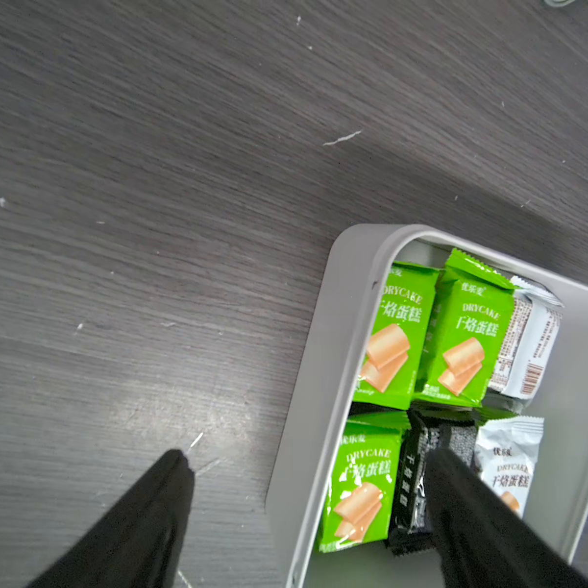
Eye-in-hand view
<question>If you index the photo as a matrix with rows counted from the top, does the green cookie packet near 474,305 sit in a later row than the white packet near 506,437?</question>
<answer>no</answer>
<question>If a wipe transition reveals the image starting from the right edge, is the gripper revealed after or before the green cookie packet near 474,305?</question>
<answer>after</answer>
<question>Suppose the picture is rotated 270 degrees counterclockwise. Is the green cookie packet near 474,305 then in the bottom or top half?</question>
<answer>bottom</answer>
